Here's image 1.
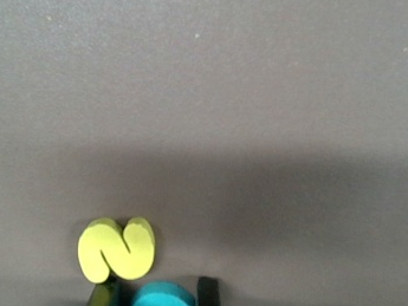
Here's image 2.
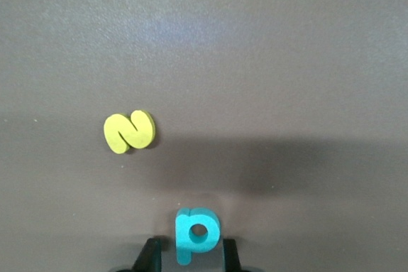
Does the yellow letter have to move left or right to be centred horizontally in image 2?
right
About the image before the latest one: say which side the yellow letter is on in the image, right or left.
left
